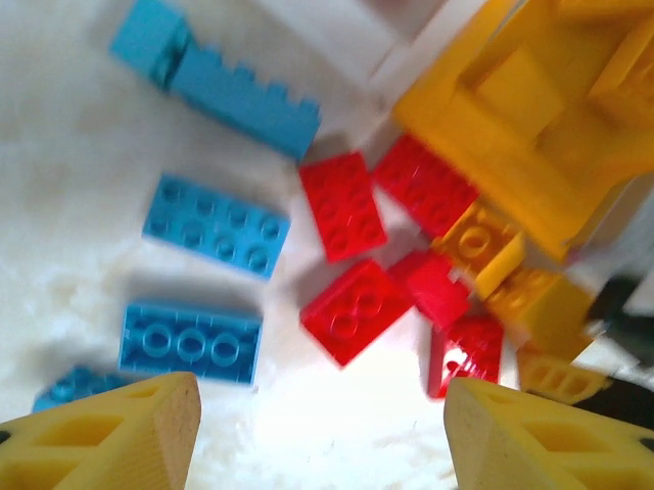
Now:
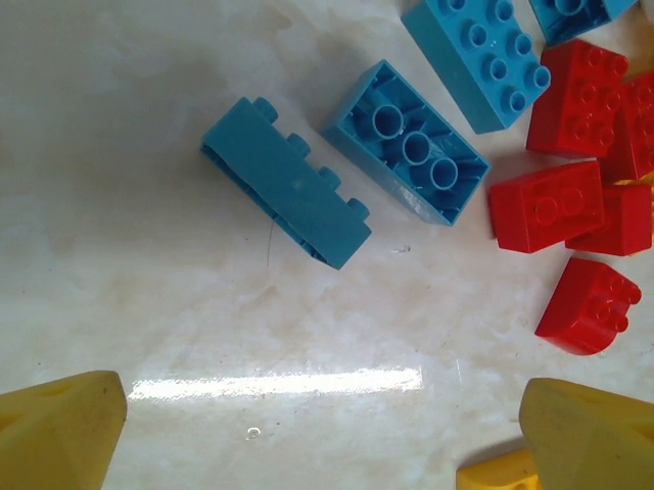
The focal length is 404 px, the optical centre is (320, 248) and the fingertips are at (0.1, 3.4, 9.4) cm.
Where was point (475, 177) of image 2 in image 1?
[253, 341]
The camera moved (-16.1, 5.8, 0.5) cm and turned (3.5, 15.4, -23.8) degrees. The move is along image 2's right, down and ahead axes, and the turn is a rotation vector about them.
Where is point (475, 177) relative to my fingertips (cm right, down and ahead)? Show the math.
In image 1: (253, 341)
Lens distortion: small
Without the rotation = (253, 341) rotated by (-3.5, -15.4, 23.8) degrees = (92, 314)
Shift in x = 92 − 475 = -383 px
Pixels from centre = 92 − 320 = -228 px
Depth = (focal length × move right − pixels from centre × move ahead) ÷ shift = (404 × (-16.1) − (-228) × 0.5) ÷ (-383) = (-6504.4 − (-114)) ÷ (-383) = -6390.4 ÷ (-383) = 16.7 cm
Right of the camera = (x − centre x) × depth ÷ focal length = (475 − 320) × 16.7 ÷ 404 = 6.4 cm
Down from the camera = (y − centre y) × depth ÷ focal length = (177 − 248) × 16.7 ÷ 404 = -2.9 cm
Offset = (right, down, depth) − fingertips = (6.4, -2.9, 16.7) − (0.1, 3.4, 9.4) = (6.3, -6.3, 7.3) cm
Is that point where the fingertips would close? no
